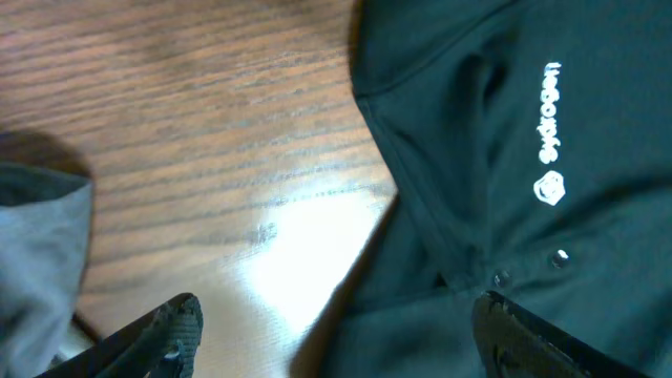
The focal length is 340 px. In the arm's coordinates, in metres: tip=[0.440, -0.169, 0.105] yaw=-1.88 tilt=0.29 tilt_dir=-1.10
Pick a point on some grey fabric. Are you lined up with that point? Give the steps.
Grey fabric: pixel (45, 204)
Spot straight below the gripper: (298, 198)
Gap right in the image ≈ -0.113 m
Gap up in the image ≈ 0.011 m
Image right, in the arm's axes = (cos(yaw), sin(yaw)) = (cos(-1.88), sin(-1.88)) = (-0.304, -0.953)
Image up, in the arm's axes = (-sin(yaw), cos(yaw)) = (0.953, -0.304)
Move = gap right × image right + gap up × image up = -0.113 × (-0.304, -0.953) + 0.011 × (0.953, -0.304) = (0.045, 0.104) m
Goal = tip + move = (0.440, -0.169) + (0.045, 0.104) = (0.485, -0.065) m
Distance to move = √(0.045² + 0.104²) = 0.113 m
Lined up (within 0.02 m)? 0.113 ≥ 0.02, so no
